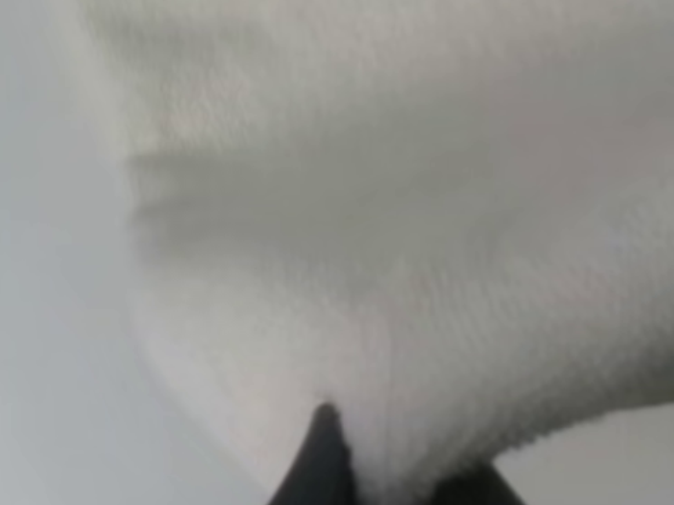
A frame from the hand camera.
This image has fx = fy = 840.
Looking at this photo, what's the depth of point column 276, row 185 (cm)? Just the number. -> 23.3
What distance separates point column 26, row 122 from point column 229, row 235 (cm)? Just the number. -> 7.2
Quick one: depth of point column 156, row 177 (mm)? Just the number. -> 245
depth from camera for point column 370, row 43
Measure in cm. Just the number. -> 22.5
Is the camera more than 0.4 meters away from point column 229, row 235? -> no
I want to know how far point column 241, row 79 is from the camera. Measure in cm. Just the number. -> 23.5
